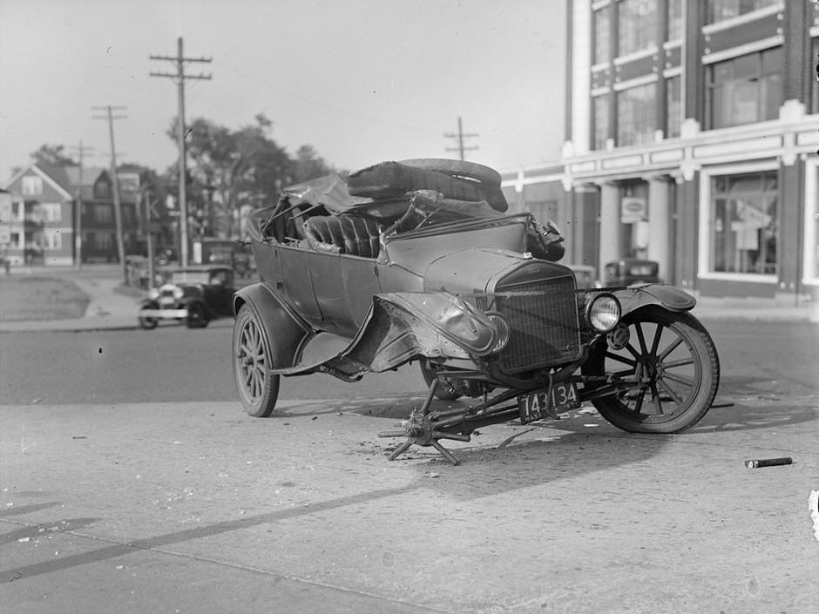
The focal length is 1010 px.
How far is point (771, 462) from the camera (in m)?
6.293
